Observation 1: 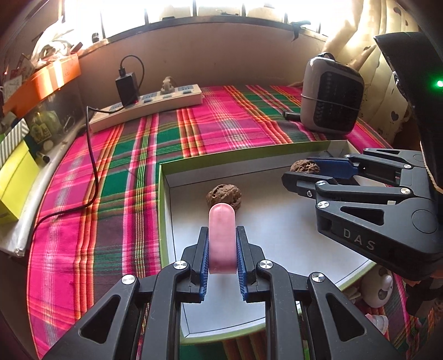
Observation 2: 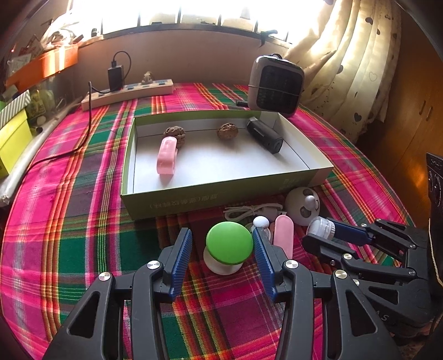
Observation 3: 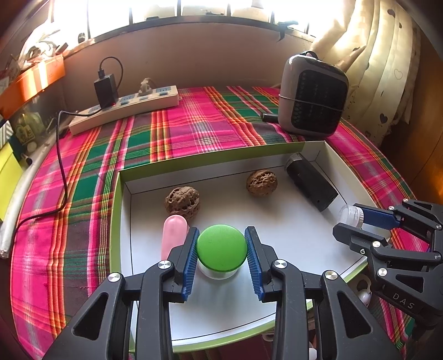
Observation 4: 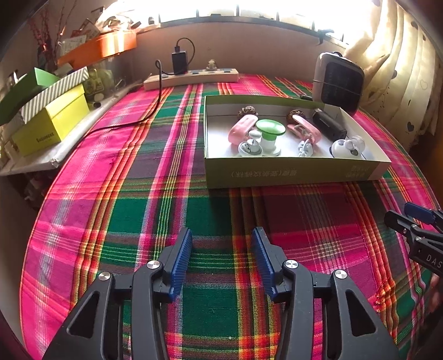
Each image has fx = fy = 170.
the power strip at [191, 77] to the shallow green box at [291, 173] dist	37.6 cm.
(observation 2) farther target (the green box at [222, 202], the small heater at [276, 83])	The small heater.
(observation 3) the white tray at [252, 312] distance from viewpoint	10.1 cm.
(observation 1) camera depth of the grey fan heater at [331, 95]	19.4 cm.
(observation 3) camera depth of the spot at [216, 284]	11.4 cm.
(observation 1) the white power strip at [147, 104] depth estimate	28.5 cm.
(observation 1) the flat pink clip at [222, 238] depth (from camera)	10.4 cm.
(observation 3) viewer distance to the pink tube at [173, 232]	11.3 cm.
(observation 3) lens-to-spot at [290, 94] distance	20.5 cm.
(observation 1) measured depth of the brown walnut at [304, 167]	14.1 cm.
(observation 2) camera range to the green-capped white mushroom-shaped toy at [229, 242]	11.2 cm.
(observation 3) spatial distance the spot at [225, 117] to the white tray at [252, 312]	27.7 cm.
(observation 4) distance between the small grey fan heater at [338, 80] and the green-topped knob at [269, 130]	25.3 cm.
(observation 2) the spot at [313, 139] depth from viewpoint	30.9 cm.
